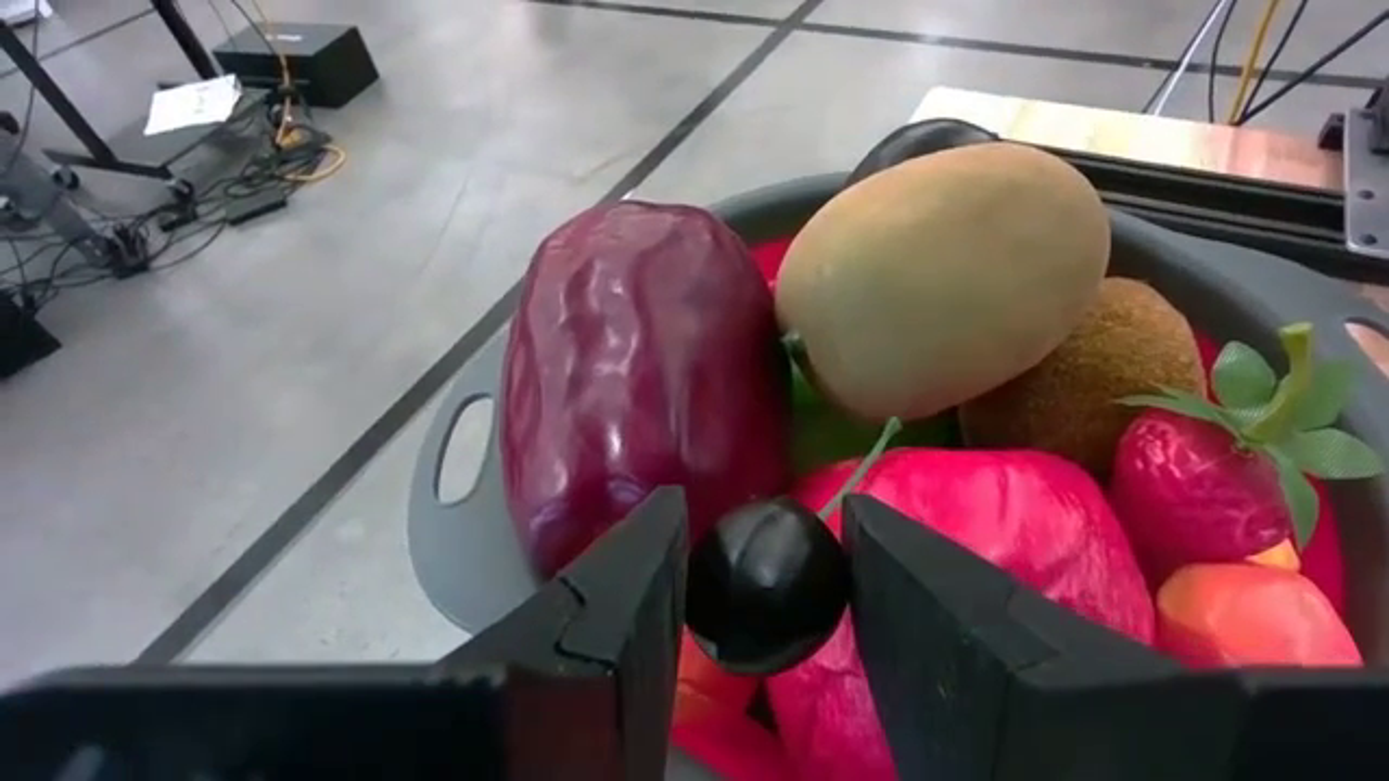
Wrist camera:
Please provide the camera-relative position of the small dark berry as an (x, y, z) triple in cm, using the convention x right, y down, z forward. Answer: (0.9, 2.6, 9.4)
